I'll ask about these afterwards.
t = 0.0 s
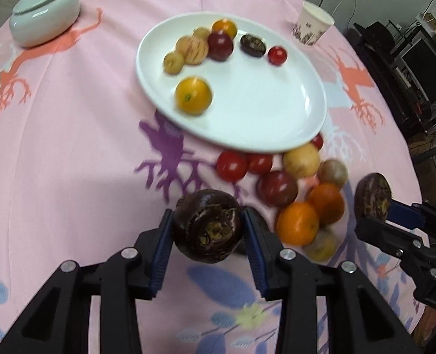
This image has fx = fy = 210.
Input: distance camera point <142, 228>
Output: 177mm
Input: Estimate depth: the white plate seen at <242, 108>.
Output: 241mm
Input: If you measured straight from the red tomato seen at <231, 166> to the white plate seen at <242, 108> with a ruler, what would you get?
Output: 87mm
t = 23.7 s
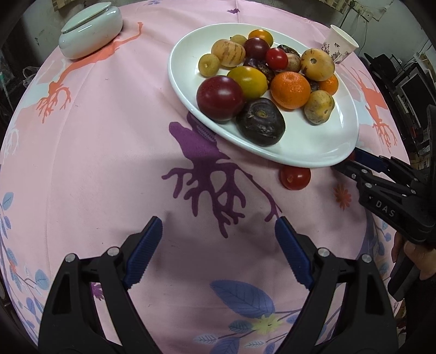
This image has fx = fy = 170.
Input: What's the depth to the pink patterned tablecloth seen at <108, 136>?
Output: 145mm
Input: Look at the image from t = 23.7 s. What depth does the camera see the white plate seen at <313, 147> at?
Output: 164mm
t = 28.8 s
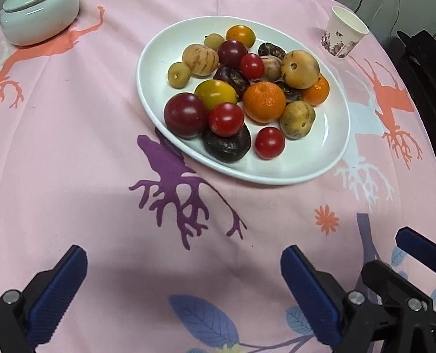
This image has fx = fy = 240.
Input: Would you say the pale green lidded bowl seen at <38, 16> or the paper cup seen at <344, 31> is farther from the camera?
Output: The paper cup
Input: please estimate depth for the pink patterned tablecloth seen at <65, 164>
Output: 201mm
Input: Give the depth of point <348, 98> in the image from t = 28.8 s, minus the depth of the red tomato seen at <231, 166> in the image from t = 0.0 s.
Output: 126mm
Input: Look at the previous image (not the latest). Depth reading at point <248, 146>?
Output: 121mm
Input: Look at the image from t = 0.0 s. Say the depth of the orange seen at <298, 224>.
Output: 182mm
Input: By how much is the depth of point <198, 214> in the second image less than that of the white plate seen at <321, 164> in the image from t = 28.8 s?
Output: 92mm
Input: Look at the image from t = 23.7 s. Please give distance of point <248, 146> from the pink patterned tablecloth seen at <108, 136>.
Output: 139mm
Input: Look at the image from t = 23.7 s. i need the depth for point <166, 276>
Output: 120mm
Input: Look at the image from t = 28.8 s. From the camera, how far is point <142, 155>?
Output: 222mm
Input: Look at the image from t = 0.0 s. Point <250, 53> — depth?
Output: 273mm
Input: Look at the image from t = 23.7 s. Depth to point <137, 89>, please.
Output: 164mm
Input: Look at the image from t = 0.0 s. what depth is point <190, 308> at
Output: 165mm
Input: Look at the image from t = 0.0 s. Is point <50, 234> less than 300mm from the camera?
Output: Yep
